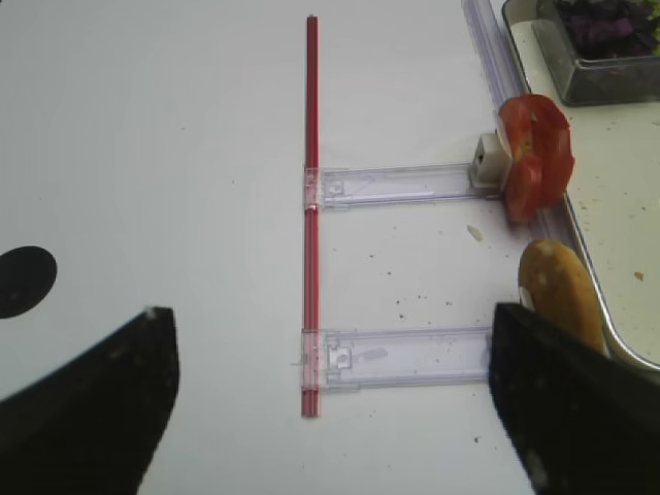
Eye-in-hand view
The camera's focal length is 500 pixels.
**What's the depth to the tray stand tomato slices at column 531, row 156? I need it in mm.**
321mm.

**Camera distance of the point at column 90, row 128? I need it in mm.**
435mm.

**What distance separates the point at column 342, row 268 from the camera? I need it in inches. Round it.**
14in.

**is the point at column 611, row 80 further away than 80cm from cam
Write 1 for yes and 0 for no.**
0

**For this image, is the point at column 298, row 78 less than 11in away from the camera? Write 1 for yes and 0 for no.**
0

